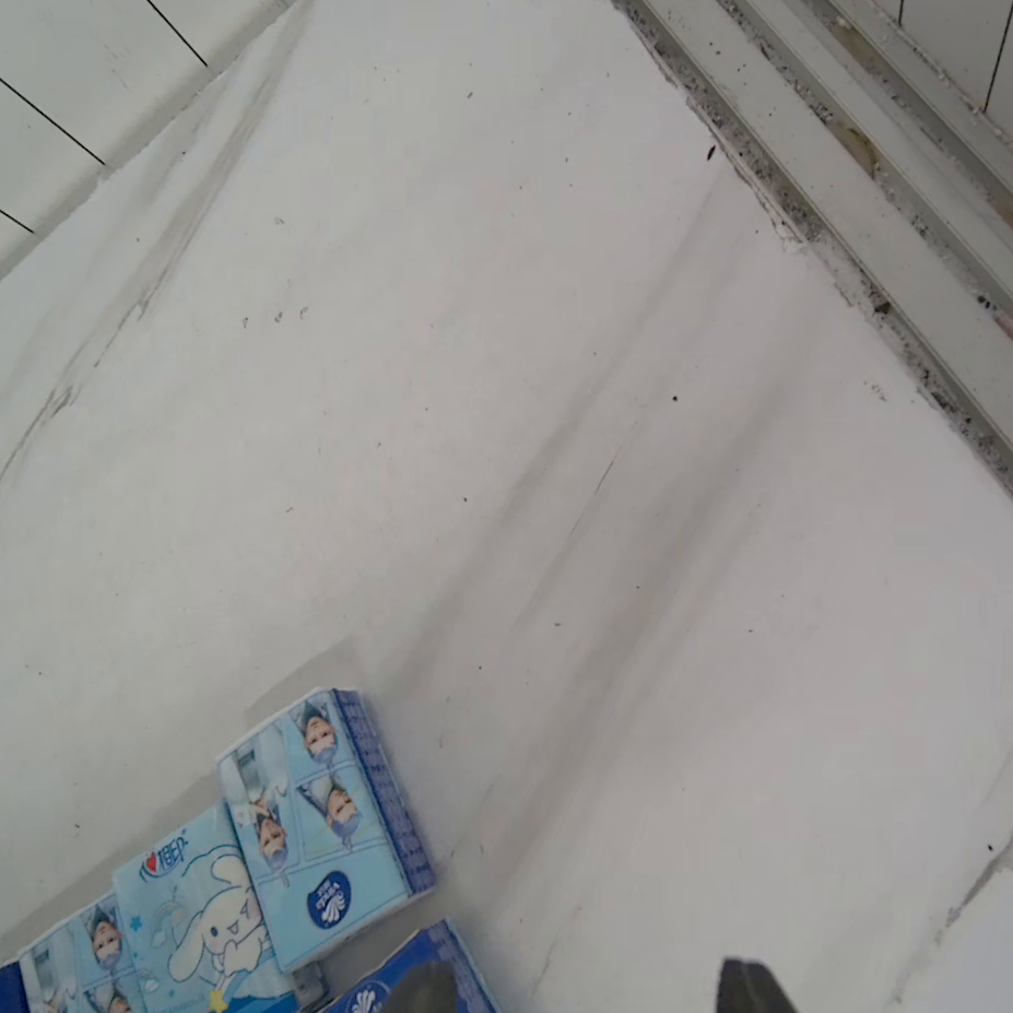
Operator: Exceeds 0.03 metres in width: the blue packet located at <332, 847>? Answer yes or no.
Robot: yes
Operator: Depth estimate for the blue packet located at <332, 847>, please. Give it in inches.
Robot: around 9.5 inches
